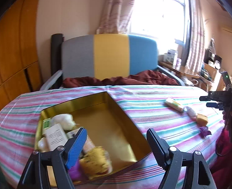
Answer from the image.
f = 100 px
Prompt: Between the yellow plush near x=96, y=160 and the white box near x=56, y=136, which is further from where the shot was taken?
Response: The white box is deeper.

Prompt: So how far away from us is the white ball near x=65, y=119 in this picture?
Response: 25.6 centimetres or so.

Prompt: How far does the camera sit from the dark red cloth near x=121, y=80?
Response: It's about 54.4 centimetres away.

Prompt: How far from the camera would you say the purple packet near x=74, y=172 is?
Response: 12.7 centimetres from the camera.

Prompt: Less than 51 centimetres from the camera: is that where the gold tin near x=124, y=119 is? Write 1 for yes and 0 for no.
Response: 1

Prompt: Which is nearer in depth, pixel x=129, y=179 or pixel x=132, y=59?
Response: The nearer one is pixel x=129, y=179.

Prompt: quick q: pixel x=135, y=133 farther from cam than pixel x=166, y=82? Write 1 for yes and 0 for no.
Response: 0

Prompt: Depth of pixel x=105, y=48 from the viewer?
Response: 91.1 centimetres, roughly.

